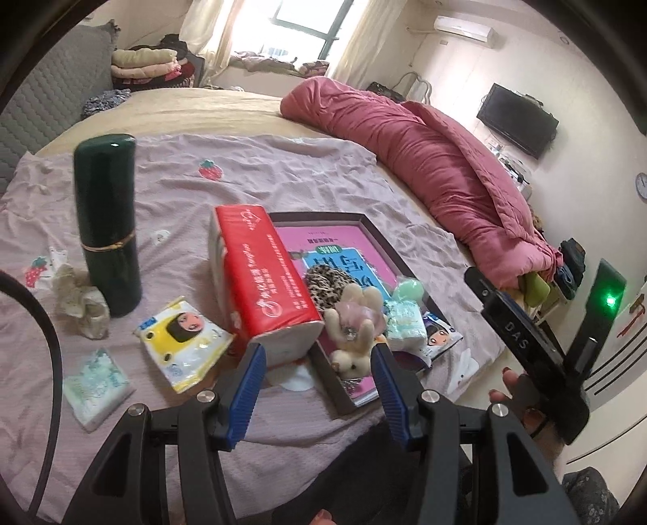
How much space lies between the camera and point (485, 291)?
176 millimetres

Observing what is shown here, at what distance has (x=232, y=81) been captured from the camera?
1918mm

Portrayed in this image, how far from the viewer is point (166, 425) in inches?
2.40

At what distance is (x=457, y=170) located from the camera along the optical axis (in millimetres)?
646

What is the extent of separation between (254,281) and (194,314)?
0.279 ft

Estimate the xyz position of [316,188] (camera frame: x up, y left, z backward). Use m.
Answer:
(0.217, 0.011, -0.550)

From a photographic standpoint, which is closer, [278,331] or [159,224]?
[278,331]

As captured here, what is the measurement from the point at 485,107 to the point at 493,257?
2.320m

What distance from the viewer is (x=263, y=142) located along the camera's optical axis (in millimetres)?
631

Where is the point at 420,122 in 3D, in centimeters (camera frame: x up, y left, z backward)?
(65.3, -40.8, -80.1)

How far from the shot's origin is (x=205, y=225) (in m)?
0.362

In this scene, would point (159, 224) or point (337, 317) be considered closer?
point (337, 317)

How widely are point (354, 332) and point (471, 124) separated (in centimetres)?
283.0

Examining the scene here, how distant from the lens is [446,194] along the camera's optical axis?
0.666 metres

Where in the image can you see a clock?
[641, 187]

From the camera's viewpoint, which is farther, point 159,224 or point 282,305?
point 159,224

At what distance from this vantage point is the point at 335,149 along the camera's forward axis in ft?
2.331

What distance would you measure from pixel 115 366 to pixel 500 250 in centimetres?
77.2
